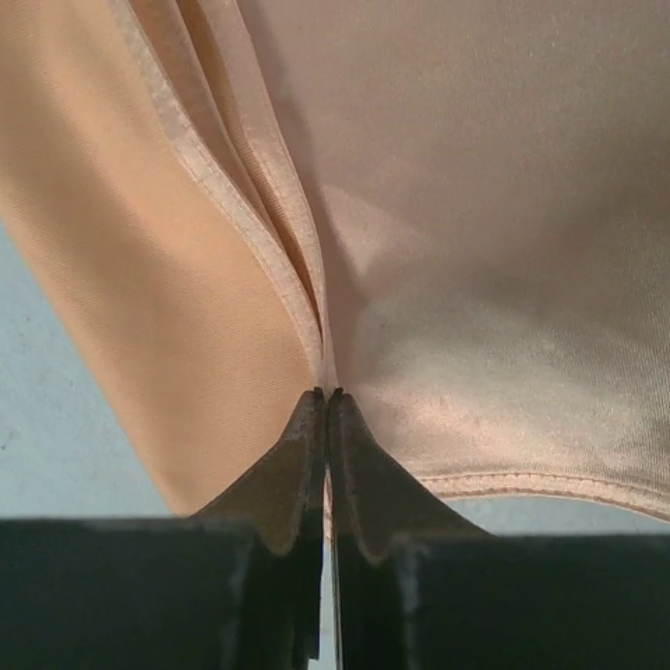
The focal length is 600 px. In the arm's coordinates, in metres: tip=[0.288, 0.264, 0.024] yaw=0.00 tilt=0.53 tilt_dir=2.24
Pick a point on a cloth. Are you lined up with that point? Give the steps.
Cloth: at (434, 203)
Spot straight below the gripper: (340, 384)
Error right in the picture ≈ 0.020 m
Error up in the picture ≈ 0.049 m
Picture right, in the arm's axes = (cos(yaw), sin(yaw)) = (cos(0.00), sin(0.00)) = (1.000, 0.000)
Picture up, in the arm's axes = (-sin(yaw), cos(yaw)) = (0.000, 1.000)
Move = error right × picture right + error up × picture up = 0.020 × (1.000, 0.000) + 0.049 × (0.000, 1.000) = (0.020, 0.049) m
Target = tip + move = (0.288, 0.264) + (0.020, 0.049) = (0.308, 0.313) m
Distance to move = √(0.020² + 0.049²) = 0.053 m
Lined up (within 0.02 m)? 0.053 ≥ 0.02, so no
